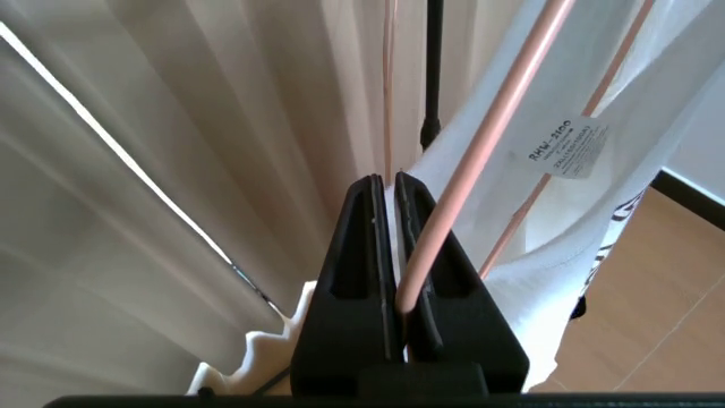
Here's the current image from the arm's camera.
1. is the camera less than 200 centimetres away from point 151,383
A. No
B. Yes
B.
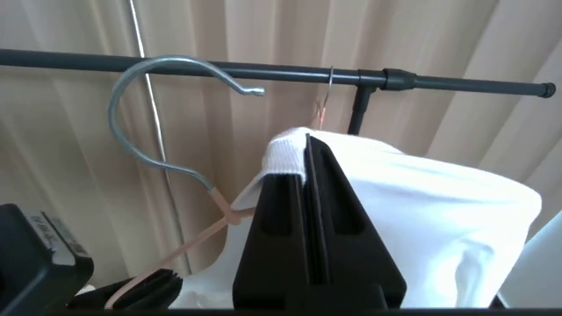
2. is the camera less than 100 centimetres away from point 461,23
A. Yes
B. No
A.
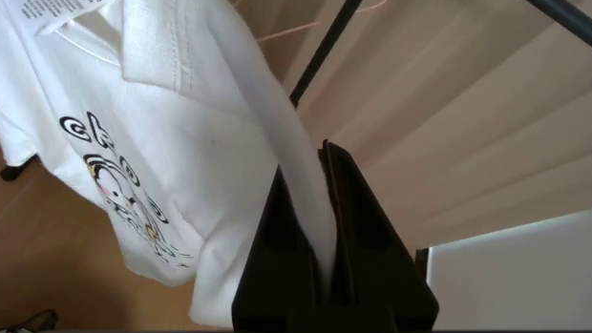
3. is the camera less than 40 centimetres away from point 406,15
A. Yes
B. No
B.
